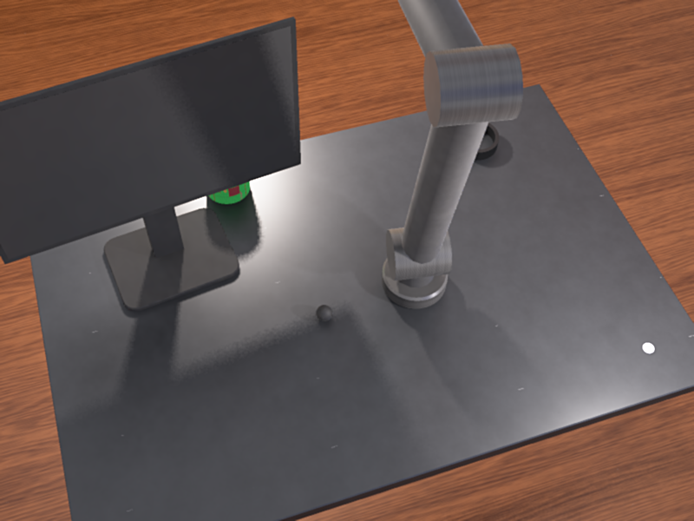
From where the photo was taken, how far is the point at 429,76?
103.1 centimetres

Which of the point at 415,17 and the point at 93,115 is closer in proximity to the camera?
the point at 415,17

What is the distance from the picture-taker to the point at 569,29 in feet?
10.819

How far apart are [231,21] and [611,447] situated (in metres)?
2.066

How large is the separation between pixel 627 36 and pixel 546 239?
1.955 m

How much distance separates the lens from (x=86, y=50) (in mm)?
3182

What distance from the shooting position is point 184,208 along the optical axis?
5.467ft

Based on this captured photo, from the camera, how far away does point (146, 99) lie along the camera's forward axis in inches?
49.89

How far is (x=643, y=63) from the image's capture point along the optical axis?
3.199m

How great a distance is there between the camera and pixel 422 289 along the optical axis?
60.26 inches

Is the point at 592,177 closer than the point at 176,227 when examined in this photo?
No

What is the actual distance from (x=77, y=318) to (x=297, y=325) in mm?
389

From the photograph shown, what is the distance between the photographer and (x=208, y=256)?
1592mm

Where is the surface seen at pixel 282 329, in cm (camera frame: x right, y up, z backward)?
(-11.4, -12.2, -151.9)

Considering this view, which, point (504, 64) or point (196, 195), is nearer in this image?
point (504, 64)

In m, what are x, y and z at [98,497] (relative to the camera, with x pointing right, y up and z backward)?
(-0.388, -0.370, -1.343)

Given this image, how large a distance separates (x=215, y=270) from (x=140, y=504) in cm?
43.8
